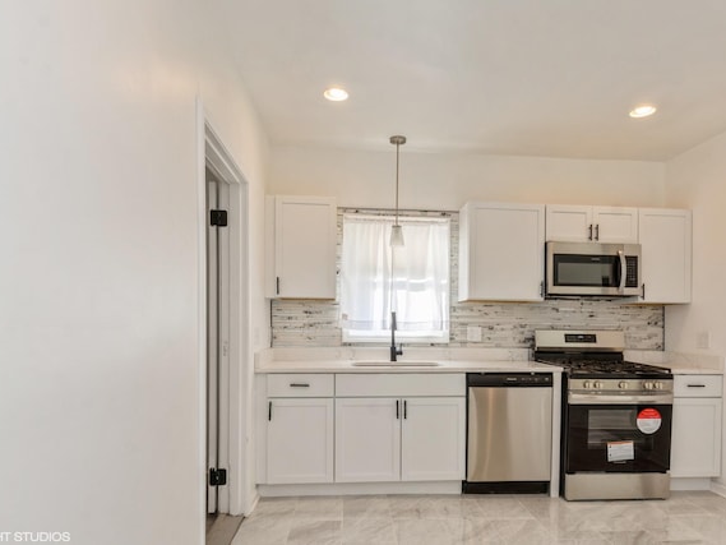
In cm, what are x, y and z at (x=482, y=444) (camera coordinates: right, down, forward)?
(84, 121, 313)

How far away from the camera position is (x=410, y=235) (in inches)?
149

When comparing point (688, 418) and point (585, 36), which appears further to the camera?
point (688, 418)

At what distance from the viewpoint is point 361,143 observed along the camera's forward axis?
11.8 feet

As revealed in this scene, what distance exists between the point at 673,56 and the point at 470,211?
158cm

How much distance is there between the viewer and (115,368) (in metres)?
1.10

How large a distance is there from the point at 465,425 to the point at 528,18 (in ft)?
8.19

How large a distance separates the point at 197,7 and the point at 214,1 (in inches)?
7.6

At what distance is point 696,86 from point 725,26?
631mm

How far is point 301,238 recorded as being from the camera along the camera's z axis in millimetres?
3418

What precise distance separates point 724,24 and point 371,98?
1.77 metres

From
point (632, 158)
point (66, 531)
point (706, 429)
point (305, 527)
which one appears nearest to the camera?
point (66, 531)

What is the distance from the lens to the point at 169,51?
146 centimetres

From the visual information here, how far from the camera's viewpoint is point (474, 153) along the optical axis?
12.5 ft

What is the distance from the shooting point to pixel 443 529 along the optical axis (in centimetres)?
267

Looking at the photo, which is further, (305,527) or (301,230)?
(301,230)

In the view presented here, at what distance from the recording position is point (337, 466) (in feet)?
10.1

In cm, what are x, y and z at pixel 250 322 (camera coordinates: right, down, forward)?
(-70, 31, 285)

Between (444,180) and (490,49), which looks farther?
(444,180)

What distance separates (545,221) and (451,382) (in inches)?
58.3

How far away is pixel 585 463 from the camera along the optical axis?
3.08 m

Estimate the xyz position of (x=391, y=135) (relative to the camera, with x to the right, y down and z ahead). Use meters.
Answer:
(0.22, -1.04, 3.41)

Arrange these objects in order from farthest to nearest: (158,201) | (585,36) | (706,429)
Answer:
1. (706,429)
2. (585,36)
3. (158,201)
